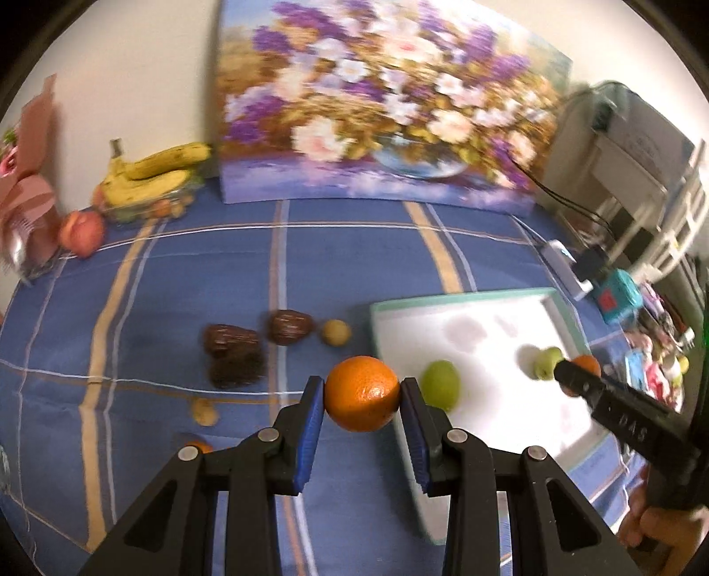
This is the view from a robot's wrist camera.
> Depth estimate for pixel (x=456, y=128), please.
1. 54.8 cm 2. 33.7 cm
2
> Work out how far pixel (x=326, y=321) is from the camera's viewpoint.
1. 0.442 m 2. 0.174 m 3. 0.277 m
3
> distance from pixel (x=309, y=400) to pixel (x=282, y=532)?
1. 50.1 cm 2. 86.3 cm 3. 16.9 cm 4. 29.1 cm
3
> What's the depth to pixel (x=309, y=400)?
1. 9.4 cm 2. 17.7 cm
1
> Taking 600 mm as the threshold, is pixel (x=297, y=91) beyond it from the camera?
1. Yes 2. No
2
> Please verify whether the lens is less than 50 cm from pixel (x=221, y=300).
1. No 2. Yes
2
